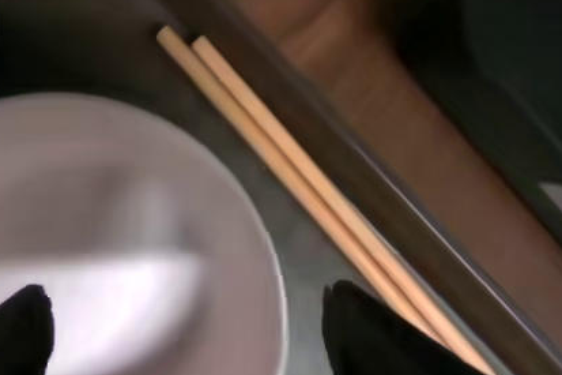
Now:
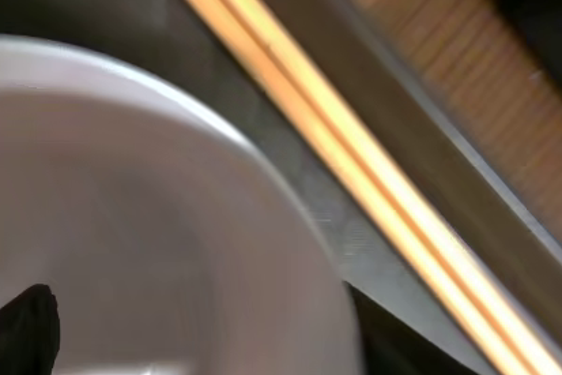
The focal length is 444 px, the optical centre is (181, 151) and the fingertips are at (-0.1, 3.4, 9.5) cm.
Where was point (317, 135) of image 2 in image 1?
[270, 156]
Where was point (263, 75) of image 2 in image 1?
[229, 114]
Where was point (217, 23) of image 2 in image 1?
[197, 78]
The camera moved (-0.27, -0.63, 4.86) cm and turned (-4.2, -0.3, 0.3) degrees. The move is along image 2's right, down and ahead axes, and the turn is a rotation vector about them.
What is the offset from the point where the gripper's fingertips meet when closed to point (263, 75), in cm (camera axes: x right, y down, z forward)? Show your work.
Match in image 1: (229, 114)
Lens distortion: small
With the camera's turn undone = (229, 114) rotated by (4.2, 0.3, -0.3) degrees = (232, 81)
Disparity in x = 232 − 263 = -31 px
Pixels from centre = 232 − 181 = 51 px
Depth = (focal length × move right − pixels from centre × move ahead) ÷ disparity = (444 × (-0.27) − 51 × 4.86) ÷ (-31) = (-119.88 − 247.86) ÷ (-31) = -367.74 ÷ (-31) = 11.9 cm
Right of the camera = (x − centre x) × depth ÷ focal length = (263 − 181) × 11.9 ÷ 444 = 2.2 cm
Down from the camera = (y − centre y) × depth ÷ focal length = (75 − 151) × 11.9 ÷ 444 = -2.0 cm
From the fingertips = (right, down, depth) − fingertips = (2.2, -2.0, 11.9) − (-0.1, 3.4, 9.5) = (2.3, -5.4, 2.4) cm
Between the fingers? no
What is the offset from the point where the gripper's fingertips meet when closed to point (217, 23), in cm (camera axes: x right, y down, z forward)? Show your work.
Match in image 1: (197, 78)
Lens distortion: small
With the camera's turn undone = (197, 78) rotated by (4.2, 0.3, -0.3) degrees = (199, 44)
Disparity in y = 44 − 23 = 21 px
Pixels from centre = 44 − 151 = -107 px
Depth = (focal length × move down − pixels from centre × move ahead) ÷ disparity = (444 × (-0.63) − (-107) × 4.86) ÷ 21 = (-279.72 − (-520.02)) ÷ 21 = 240.3 ÷ 21 = 11.4 cm
Right of the camera = (x − centre x) × depth ÷ focal length = (217 − 181) × 11.4 ÷ 444 = 0.9 cm
Down from the camera = (y − centre y) × depth ÷ focal length = (23 − 151) × 11.4 ÷ 444 = -3.3 cm
From the fingertips = (right, down, depth) − fingertips = (0.9, -3.3, 11.4) − (-0.1, 3.4, 9.5) = (1.0, -6.7, 1.9) cm
Between the fingers? no
